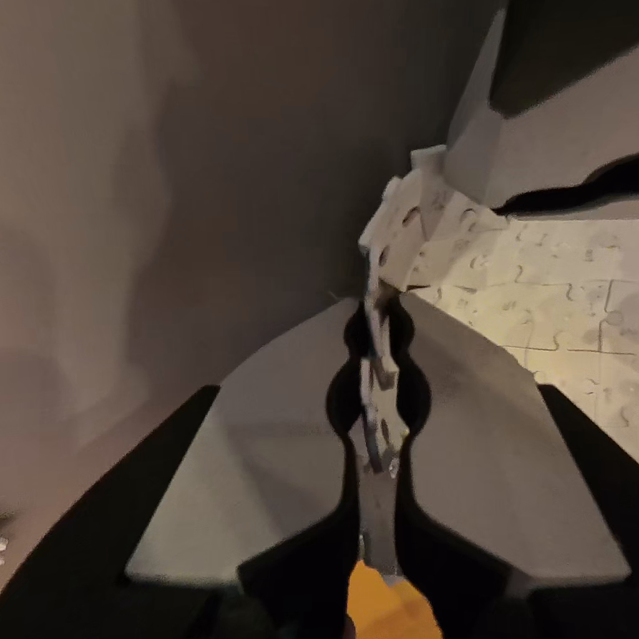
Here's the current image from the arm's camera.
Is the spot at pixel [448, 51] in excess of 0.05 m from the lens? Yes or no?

Yes.

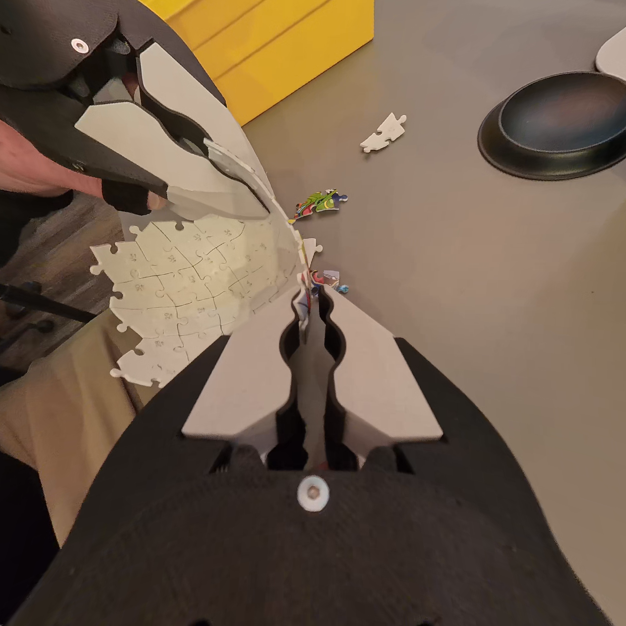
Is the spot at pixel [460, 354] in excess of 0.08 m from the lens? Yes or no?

Yes.

